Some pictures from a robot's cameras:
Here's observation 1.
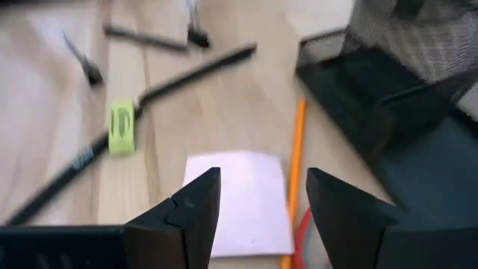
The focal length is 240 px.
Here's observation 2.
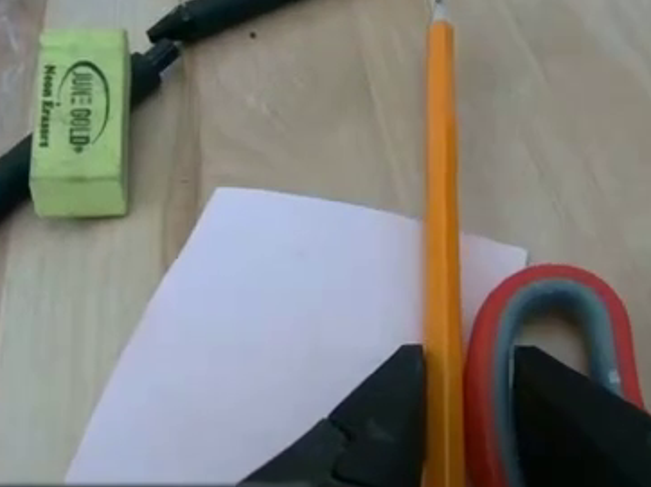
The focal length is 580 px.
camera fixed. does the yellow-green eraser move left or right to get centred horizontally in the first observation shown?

Right

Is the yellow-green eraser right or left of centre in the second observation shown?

Left

